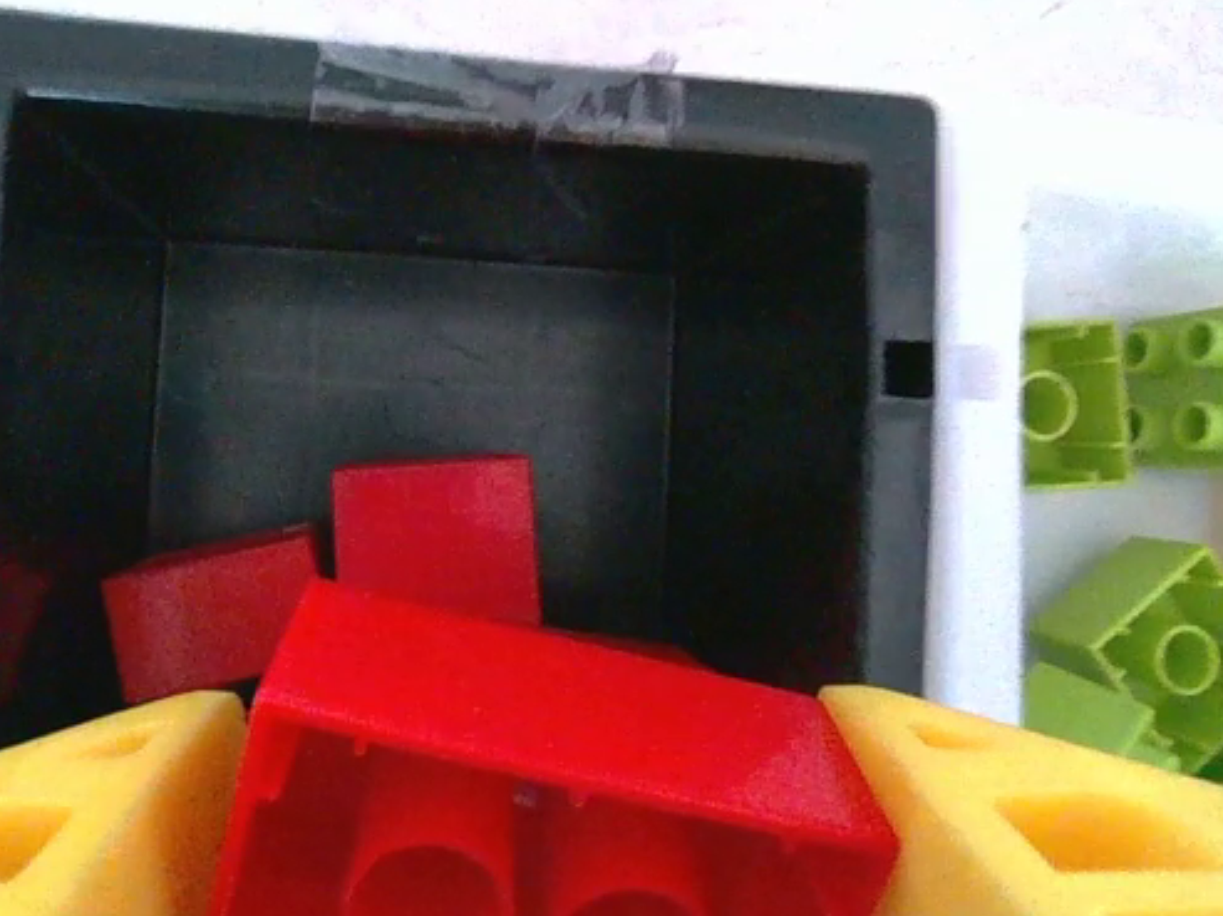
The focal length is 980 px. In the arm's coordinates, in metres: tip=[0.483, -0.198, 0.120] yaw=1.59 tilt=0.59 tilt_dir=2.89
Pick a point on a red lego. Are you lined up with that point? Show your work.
Red lego: at (559, 731)
Going straight down, the gripper lands at: (527, 741)
Gap right in the image ≈ -0.002 m
Gap up in the image ≈ 0.006 m
Image right, in the arm's axes = (cos(yaw), sin(yaw)) = (cos(1.59), sin(1.59)) = (-0.019, 1.000)
Image up, in the arm's axes = (-sin(yaw), cos(yaw)) = (-1.000, -0.019)
Move = gap right * image right + gap up * image up = -0.002 * (-0.019, 1.000) + 0.006 * (-1.000, -0.019) = (-0.006, -0.002) m
New position = tip + move = (0.483, -0.198) + (-0.006, -0.002) = (0.477, -0.200) m
Length of the move = sqrt((-0.006)^2 + (-0.002)^2) = 0.006 m
Lined up (within 0.02 m)? 0.006 < 0.02, so yes
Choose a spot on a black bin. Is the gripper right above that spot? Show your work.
Black bin: at (410, 58)
Going straight down, the gripper lands at: (527, 741)
Gap right in the image ≈ -0.011 m
Gap up in the image ≈ 0.073 m
Image right, in the arm's axes = (cos(yaw), sin(yaw)) = (cos(1.59), sin(1.59)) = (-0.019, 1.000)
Image up, in the arm's axes = (-sin(yaw), cos(yaw)) = (-1.000, -0.019)
Move = gap right * image right + gap up * image up = -0.011 * (-0.019, 1.000) + 0.073 * (-1.000, -0.019) = (-0.073, -0.012) m
New position = tip + move = (0.483, -0.198) + (-0.073, -0.012) = (0.410, -0.210) m
Length of the move = sqrt((-0.073)^2 + (-0.012)^2) = 0.074 m
Lined up (within 0.02 m)? 0.074 >= 0.02, so no
